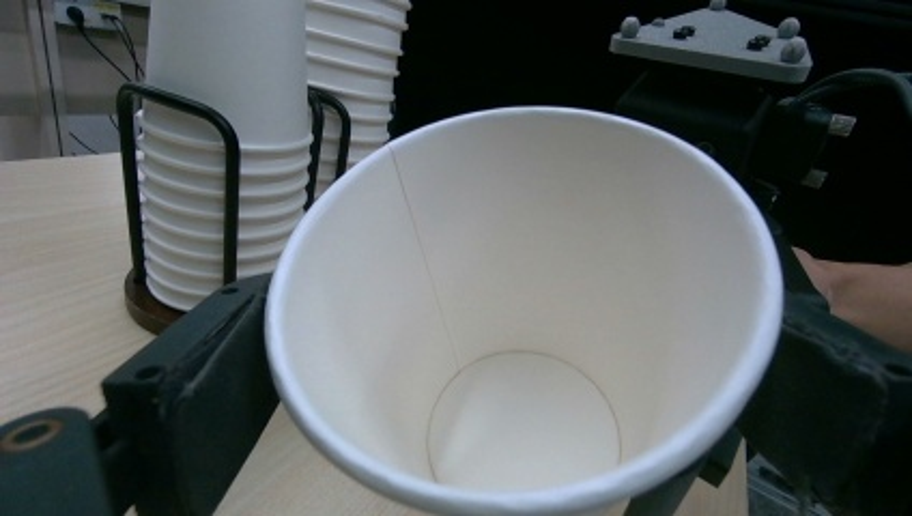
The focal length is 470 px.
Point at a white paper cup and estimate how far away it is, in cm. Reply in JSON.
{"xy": [521, 338], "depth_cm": 14.1}
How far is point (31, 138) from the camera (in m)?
1.408
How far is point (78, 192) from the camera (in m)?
0.379
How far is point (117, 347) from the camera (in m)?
0.242
